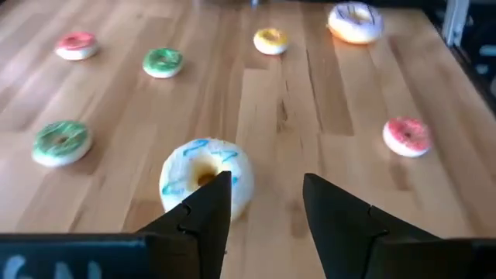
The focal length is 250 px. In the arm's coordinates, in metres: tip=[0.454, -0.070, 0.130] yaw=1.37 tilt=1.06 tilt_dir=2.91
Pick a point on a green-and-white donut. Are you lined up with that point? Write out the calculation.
Green-and-white donut: at (63, 142)
Going straight down, the gripper lands at: (255, 265)
Gap right in the image ≈ -0.189 m
Gap up in the image ≈ 0.101 m
Image right, in the arm's axes = (cos(yaw), sin(yaw)) = (cos(1.37), sin(1.37)) = (0.199, 0.980)
Image up, in the arm's axes = (-sin(yaw), cos(yaw)) = (-0.980, 0.199)
Move = gap right * image right + gap up * image up = -0.189 * (0.199, 0.980) + 0.101 * (-0.980, 0.199) = (-0.137, -0.165) m
Goal = tip + move = (0.454, -0.070) + (-0.137, -0.165) = (0.317, -0.235) m
Length of the move = sqrt((-0.137)^2 + (-0.165)^2) = 0.214 m
Lined up (within 0.02 m)? 0.214 >= 0.02, so no
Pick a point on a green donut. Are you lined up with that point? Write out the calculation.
Green donut: at (163, 62)
Going straight down, the gripper lands at: (255, 265)
Gap right in the image ≈ -0.119 m
Gap up in the image ≈ 0.236 m
Image right, in the arm's axes = (cos(yaw), sin(yaw)) = (cos(1.37), sin(1.37)) = (0.199, 0.980)
Image up, in the arm's axes = (-sin(yaw), cos(yaw)) = (-0.980, 0.199)
Move = gap right * image right + gap up * image up = -0.119 * (0.199, 0.980) + 0.236 * (-0.980, 0.199) = (-0.255, -0.070) m
Goal = tip + move = (0.454, -0.070) + (-0.255, -0.070) = (0.199, -0.140) m
Length of the move = sqrt((-0.255)^2 + (-0.070)^2) = 0.264 m
Lined up (within 0.02 m)? 0.264 >= 0.02, so no
